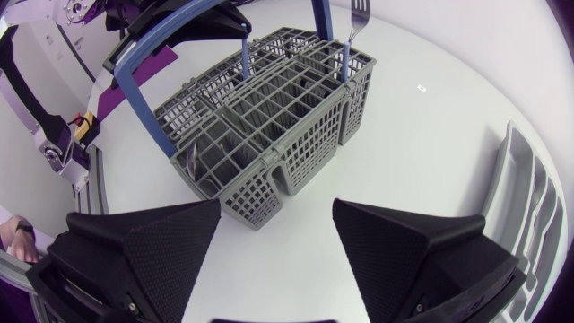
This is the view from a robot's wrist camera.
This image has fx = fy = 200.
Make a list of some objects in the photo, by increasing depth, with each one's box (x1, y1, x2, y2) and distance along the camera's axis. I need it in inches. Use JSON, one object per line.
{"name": "gray plastic cutlery basket", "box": [154, 28, 376, 230], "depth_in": 6.3}
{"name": "fork with blue handle", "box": [341, 0, 370, 82], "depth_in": 7.0}

